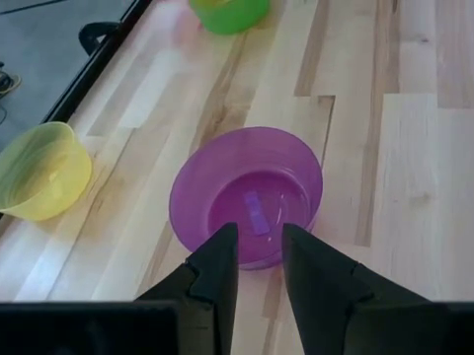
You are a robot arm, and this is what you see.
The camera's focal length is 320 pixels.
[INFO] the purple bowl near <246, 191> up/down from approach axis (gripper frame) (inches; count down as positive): 2
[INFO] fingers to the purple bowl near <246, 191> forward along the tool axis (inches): 7
